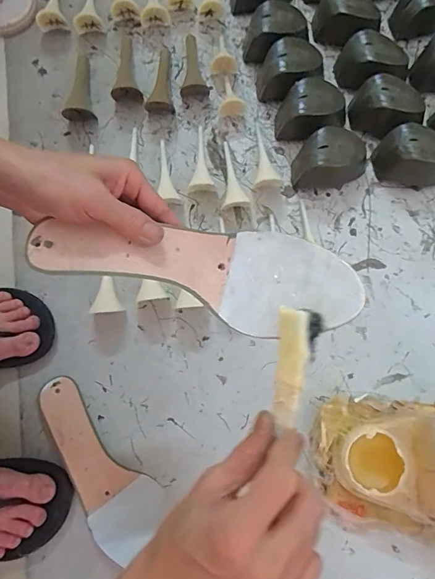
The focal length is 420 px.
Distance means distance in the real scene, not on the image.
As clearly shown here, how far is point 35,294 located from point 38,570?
335 millimetres

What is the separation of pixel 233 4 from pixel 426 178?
0.46m

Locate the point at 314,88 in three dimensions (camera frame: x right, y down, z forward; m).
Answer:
(0.141, -0.294, 0.611)

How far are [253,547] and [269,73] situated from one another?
2.100 feet

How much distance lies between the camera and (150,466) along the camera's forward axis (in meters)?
0.51

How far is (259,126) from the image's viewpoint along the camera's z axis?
2.172ft

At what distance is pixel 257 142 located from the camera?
2.131ft

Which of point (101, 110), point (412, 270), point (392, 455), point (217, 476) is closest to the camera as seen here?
point (217, 476)

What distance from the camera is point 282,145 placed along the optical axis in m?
0.65

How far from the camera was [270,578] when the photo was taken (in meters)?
0.23

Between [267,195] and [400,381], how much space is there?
12.56 inches

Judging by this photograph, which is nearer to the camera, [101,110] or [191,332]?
[191,332]

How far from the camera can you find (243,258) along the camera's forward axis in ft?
1.14

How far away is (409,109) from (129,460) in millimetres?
614

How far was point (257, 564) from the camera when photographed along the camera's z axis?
22.4cm

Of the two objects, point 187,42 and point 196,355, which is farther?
point 187,42

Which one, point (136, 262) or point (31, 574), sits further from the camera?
point (31, 574)

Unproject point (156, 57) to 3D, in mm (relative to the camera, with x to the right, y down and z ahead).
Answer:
(-102, -391, 704)

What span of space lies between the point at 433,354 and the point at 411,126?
31.8 centimetres

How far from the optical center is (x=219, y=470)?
0.897ft

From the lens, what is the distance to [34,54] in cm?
71.1

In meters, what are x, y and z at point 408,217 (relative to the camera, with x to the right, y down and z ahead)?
(0.279, -0.105, 0.612)

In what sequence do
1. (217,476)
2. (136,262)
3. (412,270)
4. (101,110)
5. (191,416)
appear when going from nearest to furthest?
(217,476), (136,262), (191,416), (412,270), (101,110)
